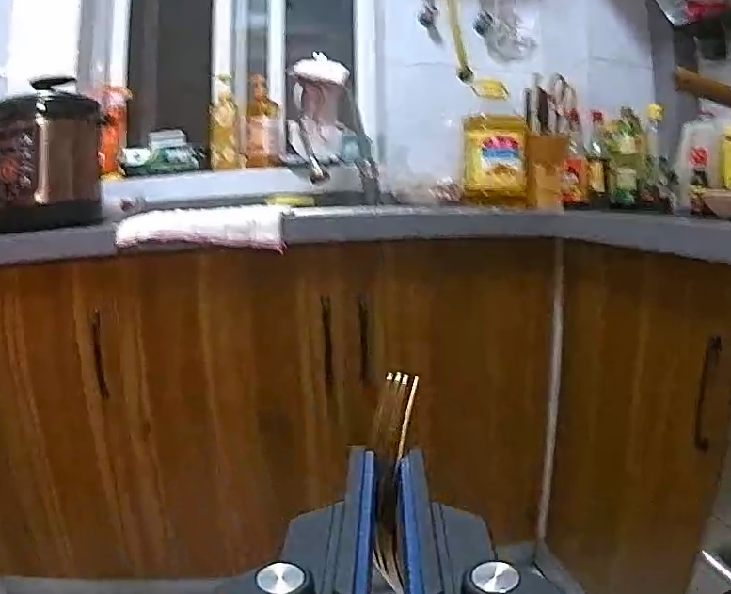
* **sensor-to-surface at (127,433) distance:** 97.1 cm
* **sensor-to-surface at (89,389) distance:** 94.6 cm
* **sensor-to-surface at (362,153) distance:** 142.5 cm
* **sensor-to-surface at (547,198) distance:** 140.4 cm
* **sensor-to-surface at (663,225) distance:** 69.2 cm
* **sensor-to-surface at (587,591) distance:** 94.6 cm
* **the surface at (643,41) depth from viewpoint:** 132.6 cm
